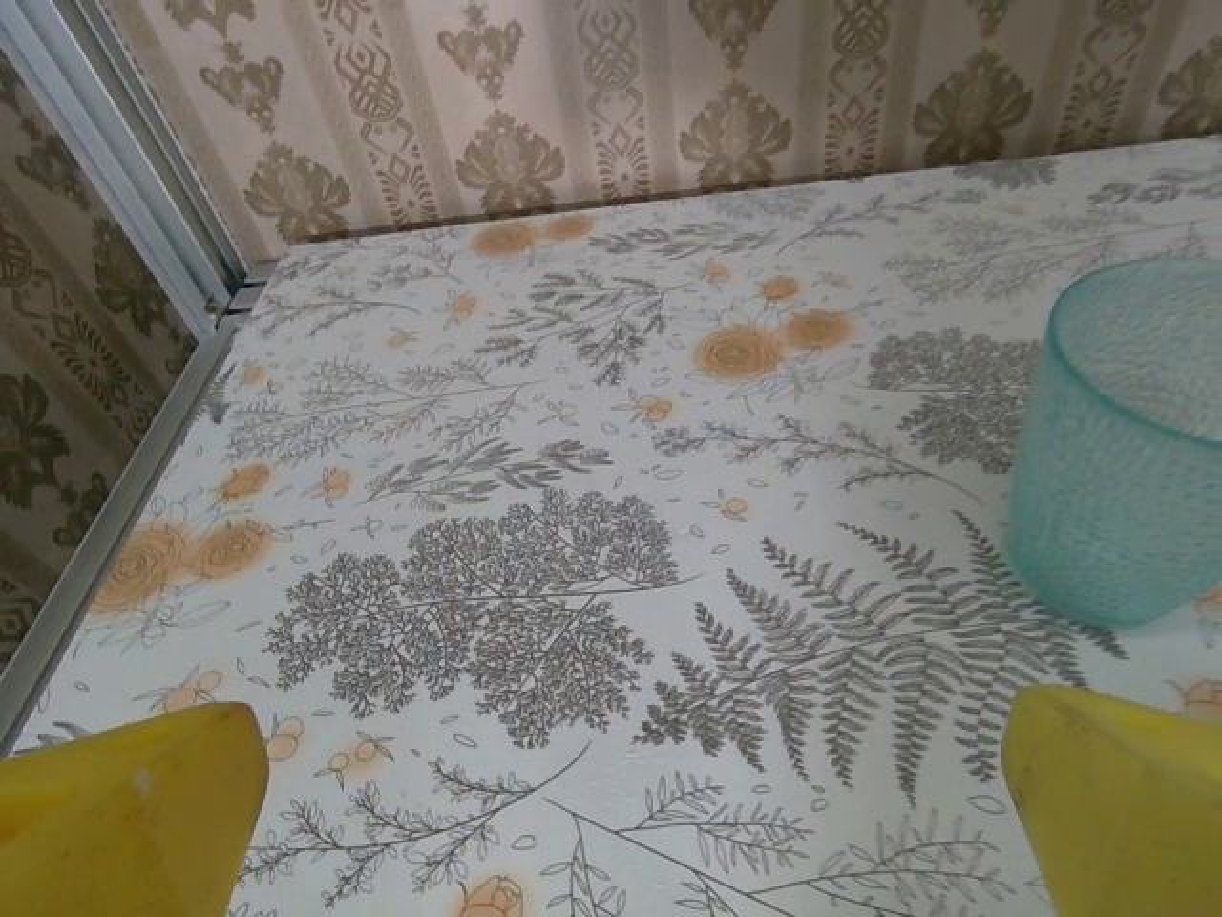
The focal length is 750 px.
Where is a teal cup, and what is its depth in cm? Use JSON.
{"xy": [1125, 449], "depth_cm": 18.0}
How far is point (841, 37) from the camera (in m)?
0.413
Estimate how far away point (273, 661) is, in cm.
27.3
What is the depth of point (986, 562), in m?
0.262
